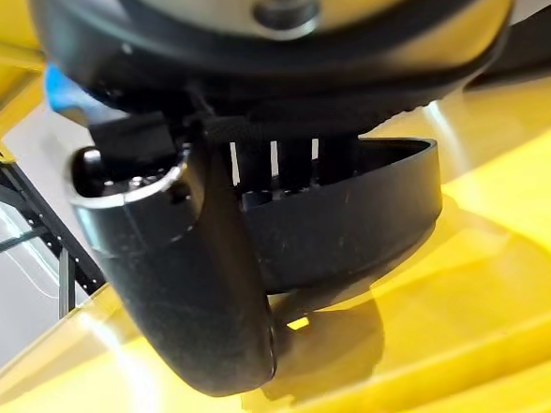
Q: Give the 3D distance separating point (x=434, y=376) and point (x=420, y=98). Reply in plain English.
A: Straight line: 7.7 cm.
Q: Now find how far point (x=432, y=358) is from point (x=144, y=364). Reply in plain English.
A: I get 13.4 cm.
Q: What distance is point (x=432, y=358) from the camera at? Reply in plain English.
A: The camera is 8.7 cm from point (x=432, y=358).
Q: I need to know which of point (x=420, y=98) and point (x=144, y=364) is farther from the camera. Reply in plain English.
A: Point (x=144, y=364) is more distant.
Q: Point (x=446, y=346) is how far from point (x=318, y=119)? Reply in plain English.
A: 7.8 cm or so.
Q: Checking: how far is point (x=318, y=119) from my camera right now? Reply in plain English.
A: Estimated at 7.2 cm.
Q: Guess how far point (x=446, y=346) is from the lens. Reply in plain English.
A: Approximately 8.8 cm.
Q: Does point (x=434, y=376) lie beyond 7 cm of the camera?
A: Yes.
